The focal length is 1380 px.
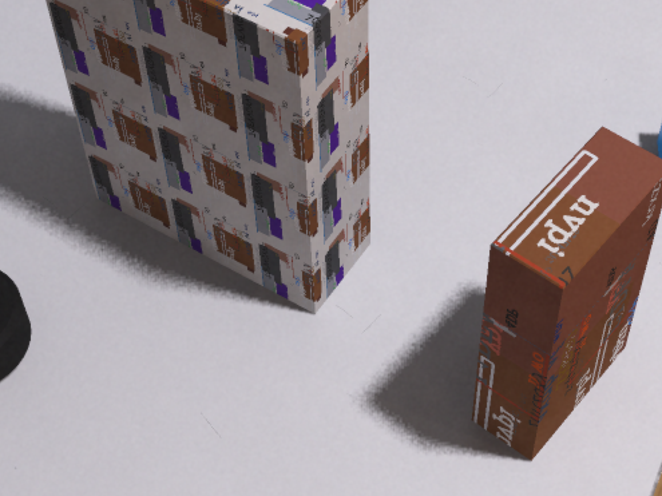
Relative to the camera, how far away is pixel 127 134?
795mm

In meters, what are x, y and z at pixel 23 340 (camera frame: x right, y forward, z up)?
(-0.178, 0.798, -0.053)

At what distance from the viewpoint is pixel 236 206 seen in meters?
0.78

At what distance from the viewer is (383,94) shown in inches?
36.46

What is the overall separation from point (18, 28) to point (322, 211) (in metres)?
0.33

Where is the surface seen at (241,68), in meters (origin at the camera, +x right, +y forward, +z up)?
(-0.044, 0.681, 0.089)

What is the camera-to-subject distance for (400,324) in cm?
81.5

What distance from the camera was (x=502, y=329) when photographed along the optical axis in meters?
0.69

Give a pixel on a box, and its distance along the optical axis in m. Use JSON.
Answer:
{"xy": [217, 82], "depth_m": 0.702}

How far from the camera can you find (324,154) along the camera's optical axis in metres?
0.72

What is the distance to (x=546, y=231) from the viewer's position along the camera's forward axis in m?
0.65

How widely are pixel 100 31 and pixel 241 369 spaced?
210 millimetres

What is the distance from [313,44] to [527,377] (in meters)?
0.20

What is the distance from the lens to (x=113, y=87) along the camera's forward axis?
766mm
